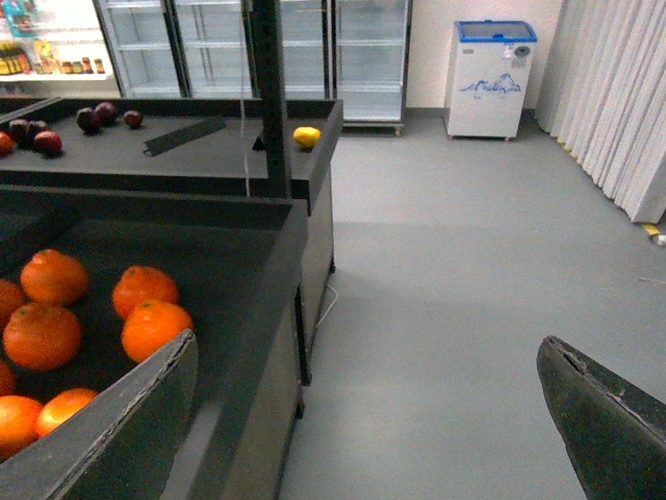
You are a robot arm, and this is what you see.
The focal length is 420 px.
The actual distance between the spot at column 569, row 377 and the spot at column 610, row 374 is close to 0.7 centimetres.
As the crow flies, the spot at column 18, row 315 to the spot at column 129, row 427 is 66.6 centimetres.
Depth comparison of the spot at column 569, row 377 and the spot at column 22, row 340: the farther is the spot at column 22, row 340.
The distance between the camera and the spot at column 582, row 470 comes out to 8.5 centimetres.
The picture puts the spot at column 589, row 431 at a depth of 8.2 centimetres.
